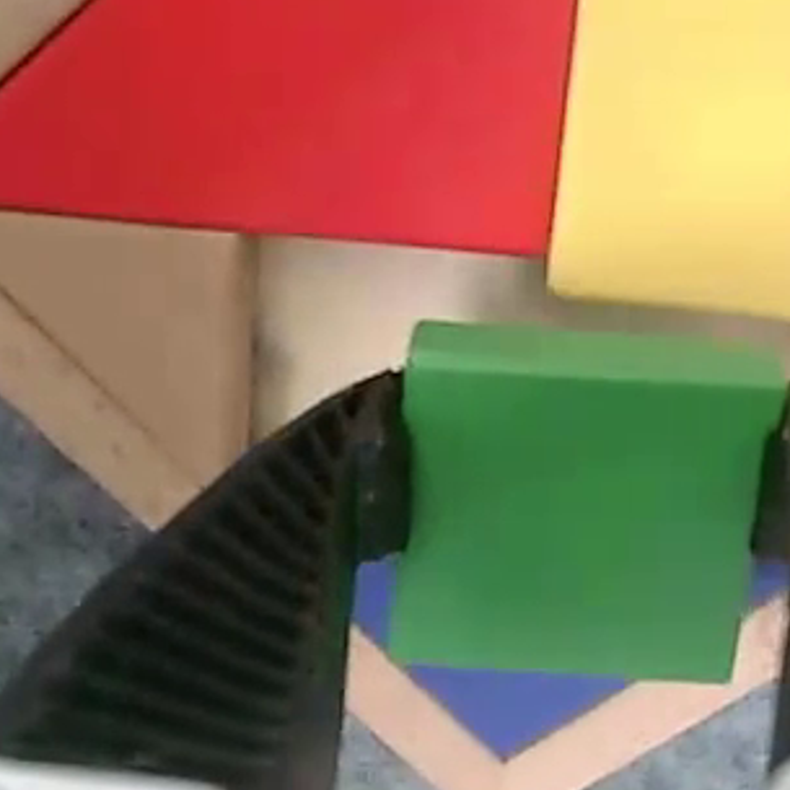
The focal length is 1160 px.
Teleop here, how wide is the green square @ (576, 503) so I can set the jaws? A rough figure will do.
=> 3 centimeters.
